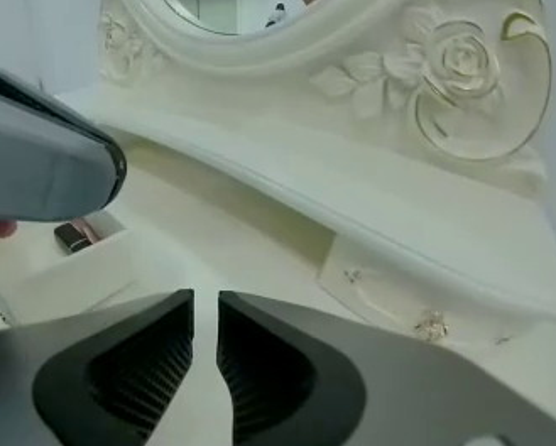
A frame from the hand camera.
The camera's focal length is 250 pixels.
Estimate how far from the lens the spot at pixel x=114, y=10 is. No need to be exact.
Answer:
As far as I can tell, the spot at pixel x=114, y=10 is 28 centimeters from the camera.
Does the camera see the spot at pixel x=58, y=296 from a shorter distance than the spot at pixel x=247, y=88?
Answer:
Yes.
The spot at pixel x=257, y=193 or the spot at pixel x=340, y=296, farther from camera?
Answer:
Of the spot at pixel x=257, y=193 and the spot at pixel x=340, y=296, the one farther from the camera is the spot at pixel x=257, y=193.
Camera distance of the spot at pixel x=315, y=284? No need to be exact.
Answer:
Seen from the camera, the spot at pixel x=315, y=284 lies at a depth of 24 centimeters.
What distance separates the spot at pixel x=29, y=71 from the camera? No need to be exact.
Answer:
The photo places the spot at pixel x=29, y=71 at a depth of 59 centimeters.
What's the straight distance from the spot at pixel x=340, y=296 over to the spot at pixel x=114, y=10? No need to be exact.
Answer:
Going straight from the spot at pixel x=340, y=296 to the spot at pixel x=114, y=10 covers 54 centimeters.
